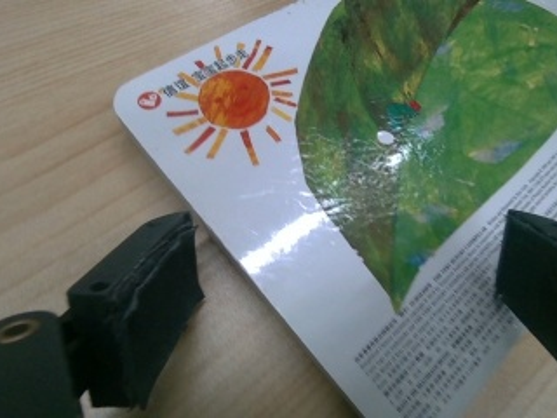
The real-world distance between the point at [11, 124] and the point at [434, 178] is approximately 0.126 m.
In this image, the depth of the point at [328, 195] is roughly 0.095 m.
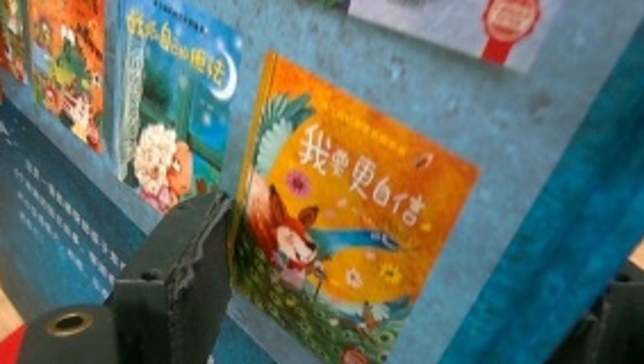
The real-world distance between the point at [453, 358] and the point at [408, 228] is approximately 0.022 m.
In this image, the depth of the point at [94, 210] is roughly 0.155 m.
